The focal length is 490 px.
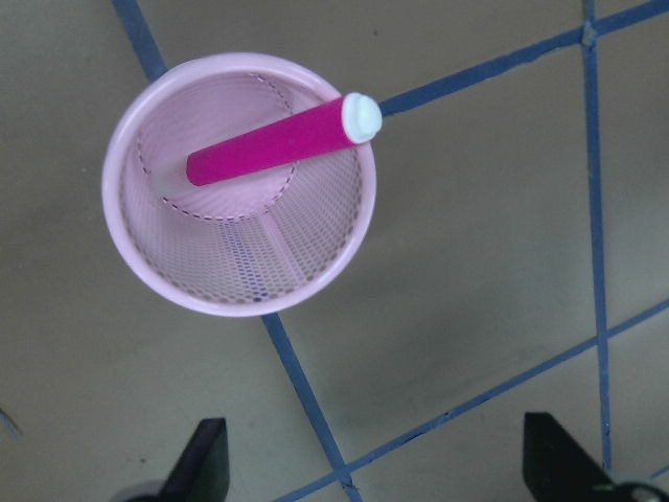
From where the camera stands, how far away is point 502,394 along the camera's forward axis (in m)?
0.390

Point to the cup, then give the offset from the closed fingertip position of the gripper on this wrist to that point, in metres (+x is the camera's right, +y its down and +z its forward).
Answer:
(146, 267), offset (-0.074, -0.052, 0.001)

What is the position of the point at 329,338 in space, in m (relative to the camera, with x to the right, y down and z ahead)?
(-0.004, 0.057, 0.316)

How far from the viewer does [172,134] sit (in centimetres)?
23.3

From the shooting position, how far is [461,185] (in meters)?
0.301

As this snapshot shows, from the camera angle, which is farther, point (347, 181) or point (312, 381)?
point (312, 381)

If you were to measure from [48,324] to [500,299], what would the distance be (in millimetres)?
285

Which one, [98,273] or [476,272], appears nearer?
[98,273]

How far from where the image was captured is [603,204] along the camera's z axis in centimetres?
34.4

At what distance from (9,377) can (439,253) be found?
258 millimetres

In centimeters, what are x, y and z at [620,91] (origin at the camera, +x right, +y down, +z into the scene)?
(18.2, -10.3, 31.1)

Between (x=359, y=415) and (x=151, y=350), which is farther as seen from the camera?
(x=359, y=415)

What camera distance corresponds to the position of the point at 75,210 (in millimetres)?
238

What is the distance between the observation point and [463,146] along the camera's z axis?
0.291 metres

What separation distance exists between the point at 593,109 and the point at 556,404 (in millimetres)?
248

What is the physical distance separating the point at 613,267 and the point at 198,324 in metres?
0.308

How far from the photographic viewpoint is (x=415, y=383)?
355 millimetres

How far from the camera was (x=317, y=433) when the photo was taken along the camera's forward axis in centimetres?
34.4
